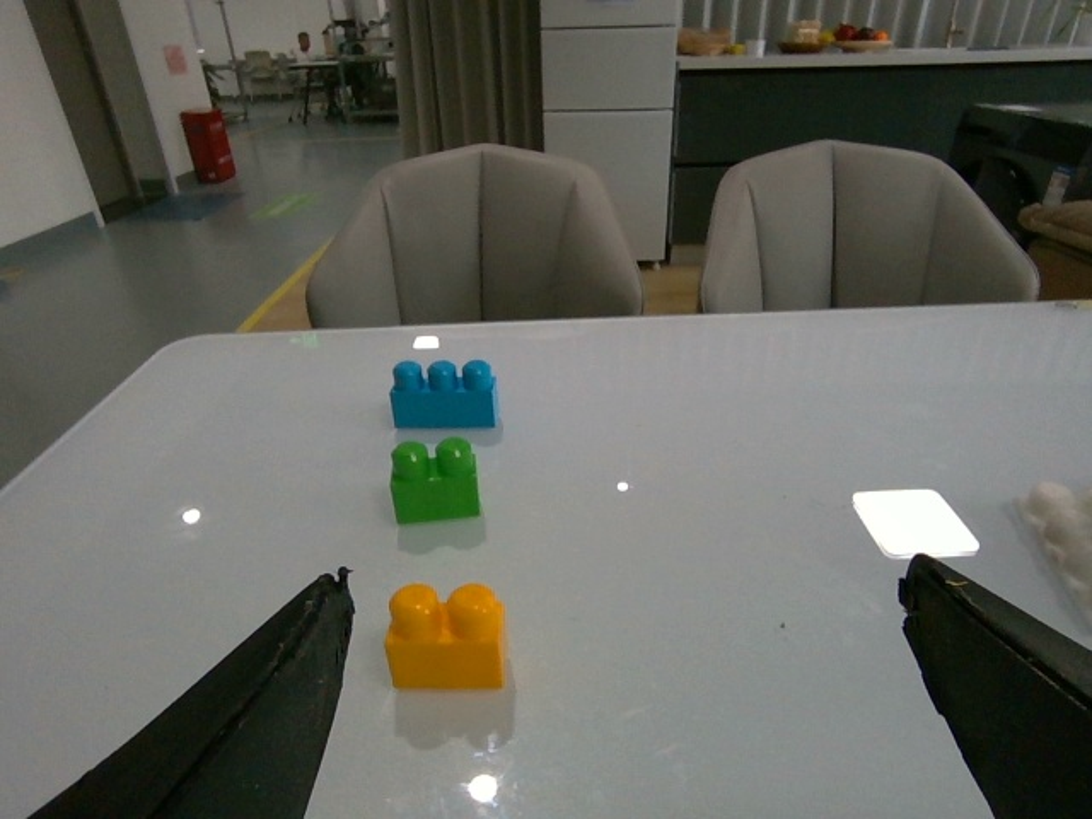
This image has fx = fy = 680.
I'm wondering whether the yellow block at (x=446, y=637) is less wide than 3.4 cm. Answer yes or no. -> no
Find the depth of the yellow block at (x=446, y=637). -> Maybe 373 mm.
